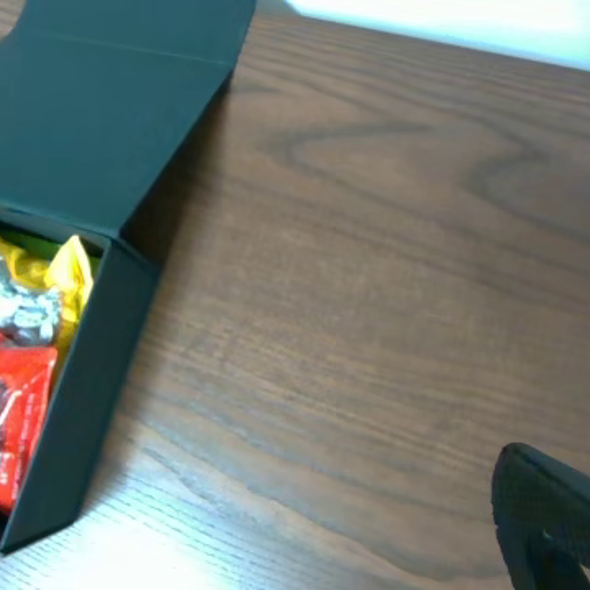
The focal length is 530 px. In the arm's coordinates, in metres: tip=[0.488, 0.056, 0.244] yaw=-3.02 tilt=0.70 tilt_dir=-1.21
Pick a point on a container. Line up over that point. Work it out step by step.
Container: pixel (108, 354)
Spot straight below the gripper: (306, 443)
Error right in the picture: about -0.120 m
Error up in the picture: about 0.054 m
Picture right, in the arm's axes = (cos(yaw), sin(yaw)) = (cos(-3.02), sin(-3.02)) = (-0.993, -0.121)
Picture up, in the arm's axes = (-sin(yaw), cos(yaw)) = (0.121, -0.993)
Move = error right * picture right + error up * picture up = -0.120 * (-0.993, -0.121) + 0.054 * (0.121, -0.993) = (0.126, -0.039) m
Goal = tip + move = (0.488, 0.056) + (0.126, -0.039) = (0.614, 0.017) m
Length of the move = sqrt(0.126^2 + (-0.039)^2) = 0.132 m
Lined up before the move (within 0.02 m)? 0.132 >= 0.02, so no
